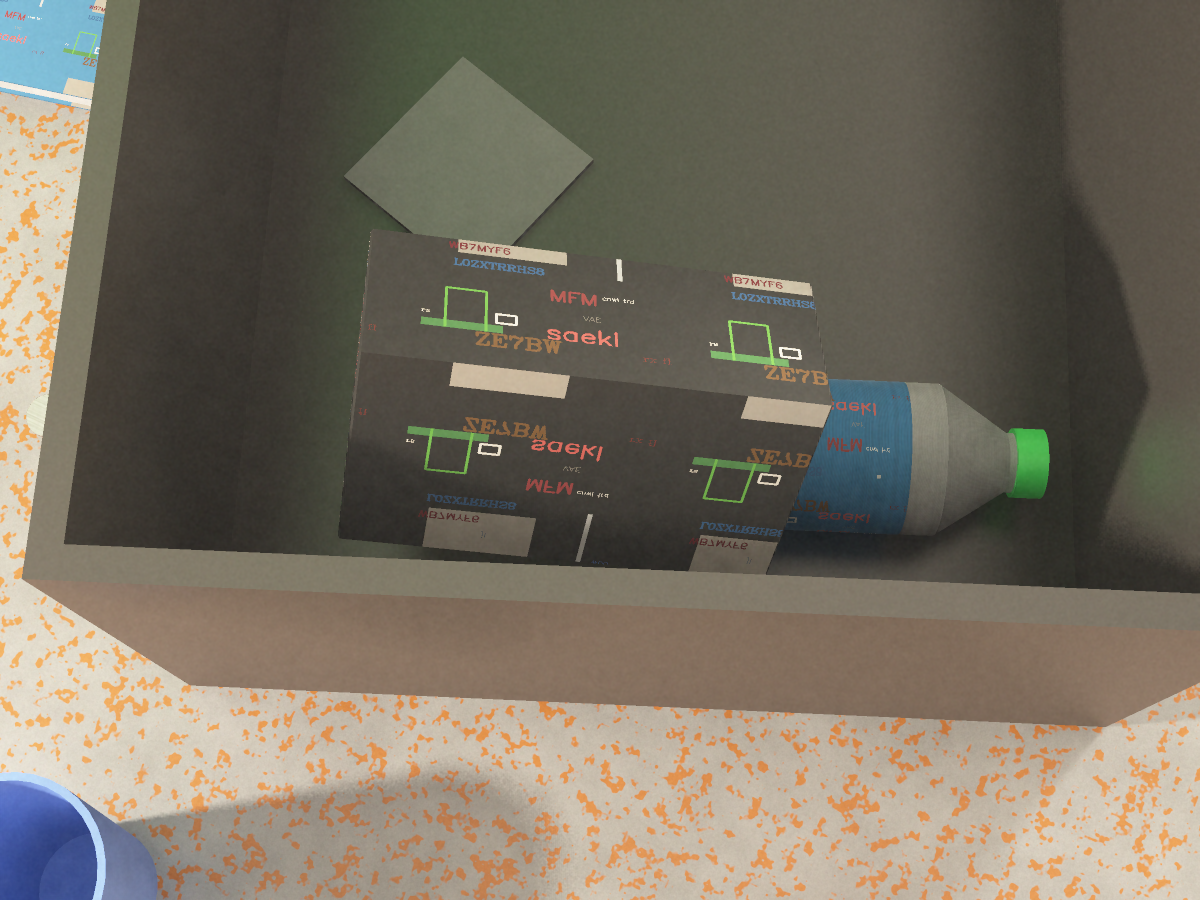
Q1. If you measured straight from the box located at (579,406) to the tile located at (469,163) with a ruler, what would you get?
Options: 47 centimetres | 14 centimetres | 85 centimetres | 26 centimetres
A1. 26 centimetres

Q2. Under 30 centimetres from the camera, the box located at (579,406)?
Options: No | Yes
A2. No

Q3. Tell me the distance between pixel (697,377) and pixel (154,820).
Options: 32 centimetres | 64 centimetres
A3. 32 centimetres

Q4. I'm trying to figure out if pixel (637,385) or pixel (833,54) is closer to the camera. Which?
Options: pixel (637,385) | pixel (833,54)
A4. pixel (637,385)

